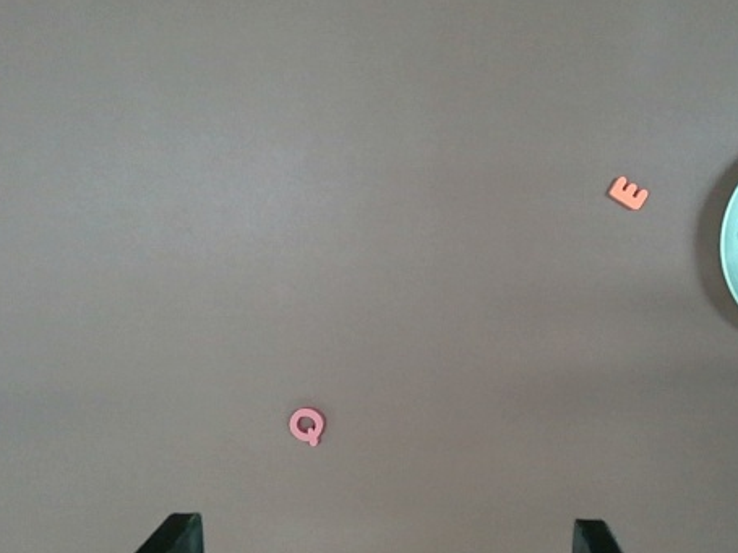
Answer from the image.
Query: How far does the spot at 115,8 lie from the point of view of this shot, in inches? Round it. Don't use digits.
Result: twenty-four inches
Query: What's the spatial distance between the spot at 115,8 and the spot at 73,132, in inches? Round it. Don't use digits.
Result: five inches
Query: Work out how far the spot at 369,532 is from the camera's viewpoint. [inches] Round it. Don't use digits.
Result: twenty-five inches
Query: For this image, determine the depth of the spot at 357,169. [inches] Round it. Don't use digits.
Result: twenty-four inches
Query: Give me the depth of the spot at 300,415. [inches] Round it. Don't use digits.
Result: twenty-four inches
